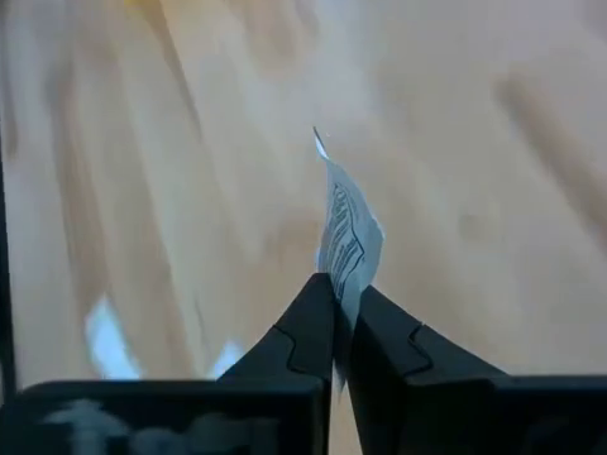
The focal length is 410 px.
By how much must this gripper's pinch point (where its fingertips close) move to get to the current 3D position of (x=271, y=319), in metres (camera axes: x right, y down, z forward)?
(-0.025, 0.023, 0.079)

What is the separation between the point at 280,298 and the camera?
18.8 centimetres

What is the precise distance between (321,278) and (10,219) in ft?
1.003

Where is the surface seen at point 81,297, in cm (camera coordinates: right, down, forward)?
(-13.6, 4.3, 25.2)

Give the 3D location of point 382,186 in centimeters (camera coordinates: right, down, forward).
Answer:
(3.4, -1.8, 17.8)

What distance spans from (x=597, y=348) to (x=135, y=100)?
0.276m

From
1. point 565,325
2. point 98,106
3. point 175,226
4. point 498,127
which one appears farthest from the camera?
point 98,106

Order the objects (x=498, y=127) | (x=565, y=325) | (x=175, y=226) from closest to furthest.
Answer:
(x=565, y=325) < (x=498, y=127) < (x=175, y=226)

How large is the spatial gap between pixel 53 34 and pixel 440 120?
33.7cm

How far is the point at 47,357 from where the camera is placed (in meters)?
0.254

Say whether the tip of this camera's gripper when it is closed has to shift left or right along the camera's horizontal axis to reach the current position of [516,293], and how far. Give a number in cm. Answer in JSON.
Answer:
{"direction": "right", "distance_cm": 6.4}

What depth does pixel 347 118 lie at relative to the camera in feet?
0.636

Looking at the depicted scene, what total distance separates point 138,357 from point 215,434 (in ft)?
0.684

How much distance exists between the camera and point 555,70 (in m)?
0.156

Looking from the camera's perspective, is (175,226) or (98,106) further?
(98,106)

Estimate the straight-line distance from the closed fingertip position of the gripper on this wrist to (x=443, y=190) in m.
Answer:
0.079

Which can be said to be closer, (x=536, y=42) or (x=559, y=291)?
(x=559, y=291)

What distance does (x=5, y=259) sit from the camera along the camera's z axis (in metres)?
0.299

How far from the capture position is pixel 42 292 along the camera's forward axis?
10.66 inches

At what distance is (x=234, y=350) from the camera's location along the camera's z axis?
0.635 ft

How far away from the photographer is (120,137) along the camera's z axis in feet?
0.884

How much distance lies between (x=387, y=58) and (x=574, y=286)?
12.3 centimetres

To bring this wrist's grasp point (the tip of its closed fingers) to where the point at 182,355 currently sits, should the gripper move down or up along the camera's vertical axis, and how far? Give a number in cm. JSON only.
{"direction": "down", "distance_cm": 4.6}

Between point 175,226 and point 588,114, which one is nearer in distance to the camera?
point 588,114

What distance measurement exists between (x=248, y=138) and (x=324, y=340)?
0.165 m

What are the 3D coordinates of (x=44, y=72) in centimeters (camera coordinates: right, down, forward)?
(-21.1, -12.7, 33.5)

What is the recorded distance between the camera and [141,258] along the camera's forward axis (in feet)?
0.774
